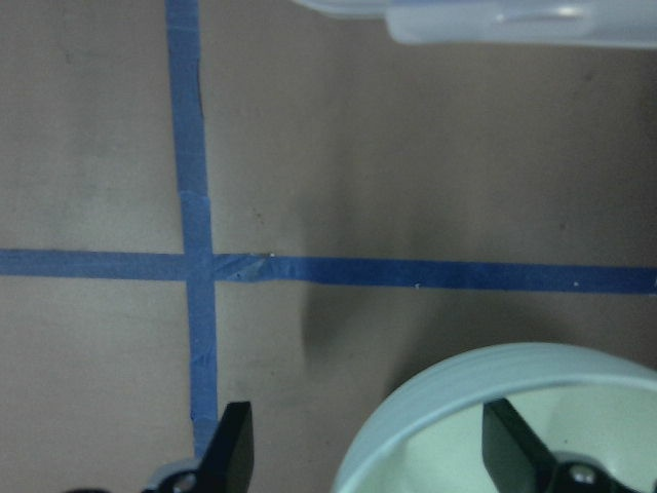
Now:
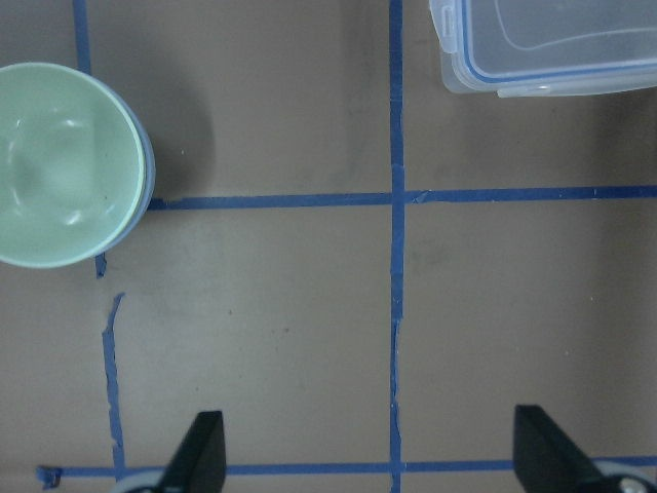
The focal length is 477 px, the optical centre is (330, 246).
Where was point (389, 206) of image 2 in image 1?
[180, 285]
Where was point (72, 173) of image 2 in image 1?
out of view
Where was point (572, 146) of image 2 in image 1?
[618, 171]
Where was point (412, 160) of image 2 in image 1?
[227, 184]
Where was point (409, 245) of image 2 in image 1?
[227, 368]
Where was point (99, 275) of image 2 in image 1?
out of view
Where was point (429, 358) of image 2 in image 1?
out of view
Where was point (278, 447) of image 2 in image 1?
out of view
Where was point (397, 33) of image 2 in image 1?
out of view
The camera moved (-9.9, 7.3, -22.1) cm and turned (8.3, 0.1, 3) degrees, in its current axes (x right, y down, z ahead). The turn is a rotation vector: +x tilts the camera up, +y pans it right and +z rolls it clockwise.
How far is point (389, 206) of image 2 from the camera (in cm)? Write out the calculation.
Same point in image 1: (180, 285)
Lens distortion: small
With the camera's turn undone = (180, 285) rotated by (-8.3, -0.1, -3) degrees = (180, 364)
Disparity in x = 180 - 389 = -209 px
Pixels from centre = 180 - 330 = -150 px
Depth = (focal length × move right - pixels from centre × move ahead) / disparity = (477 × (-9.9) - (-150) × (-22.1)) / (-209) = (-4722.3 - 3315) / (-209) = -8037.3 / (-209) = 38.5 cm
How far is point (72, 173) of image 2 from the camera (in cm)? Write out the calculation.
Same point in image 1: out of view, so can't triangulate
Estimated depth ≈ 37.6 cm
